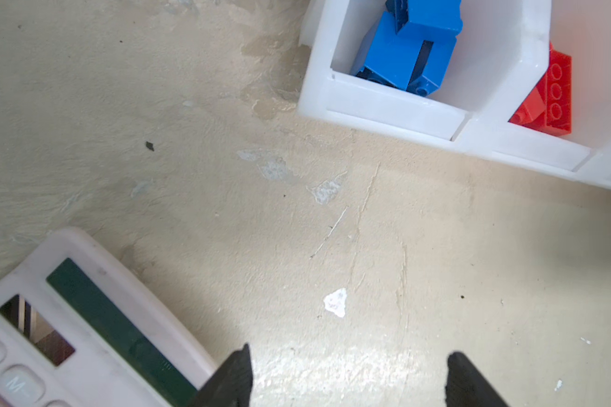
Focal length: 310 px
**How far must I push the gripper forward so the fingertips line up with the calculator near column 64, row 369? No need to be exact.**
Approx. 0.03 m

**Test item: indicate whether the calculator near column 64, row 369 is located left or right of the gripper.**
Left

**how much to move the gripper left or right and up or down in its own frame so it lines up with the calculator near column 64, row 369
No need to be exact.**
Left: 0.12 m; down: 0.04 m

